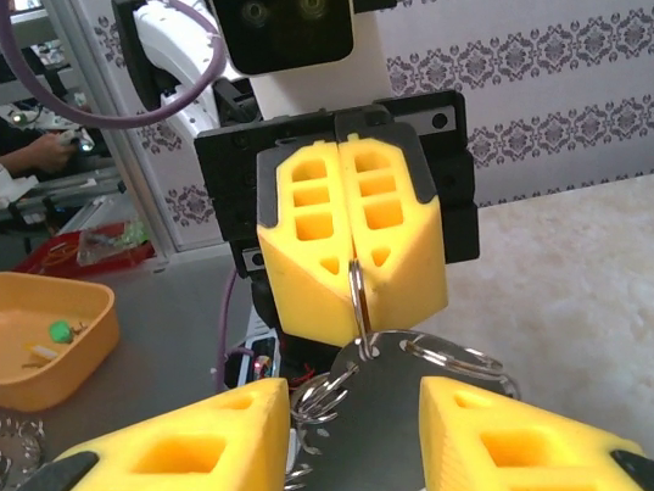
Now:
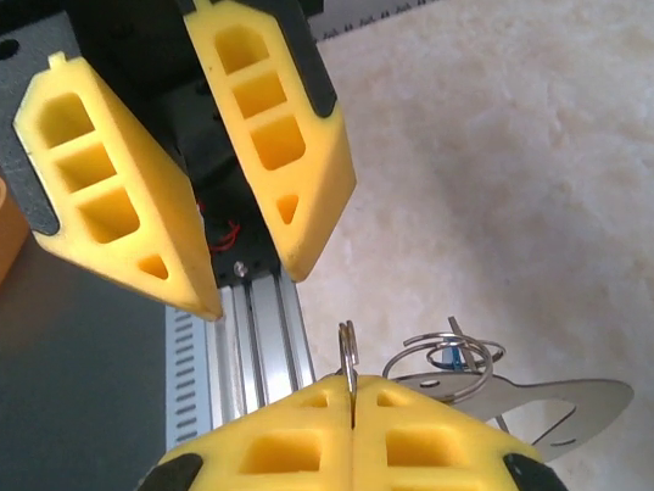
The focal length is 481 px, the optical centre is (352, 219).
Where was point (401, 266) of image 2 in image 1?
hidden
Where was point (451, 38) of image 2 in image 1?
[530, 232]
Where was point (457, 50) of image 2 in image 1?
[536, 243]
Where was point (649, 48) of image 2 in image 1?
out of view
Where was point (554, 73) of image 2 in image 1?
[633, 274]
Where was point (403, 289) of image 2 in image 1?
hidden
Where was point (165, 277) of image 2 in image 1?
moved
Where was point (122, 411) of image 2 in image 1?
out of view
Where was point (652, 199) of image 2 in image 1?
out of view
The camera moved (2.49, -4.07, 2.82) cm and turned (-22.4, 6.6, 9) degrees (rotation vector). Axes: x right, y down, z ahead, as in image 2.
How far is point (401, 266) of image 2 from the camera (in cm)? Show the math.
In image 1: hidden, so can't triangulate
Depth: about 42.9 cm
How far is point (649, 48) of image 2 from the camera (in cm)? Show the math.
In image 1: out of view, so can't triangulate
Depth: about 51.7 cm
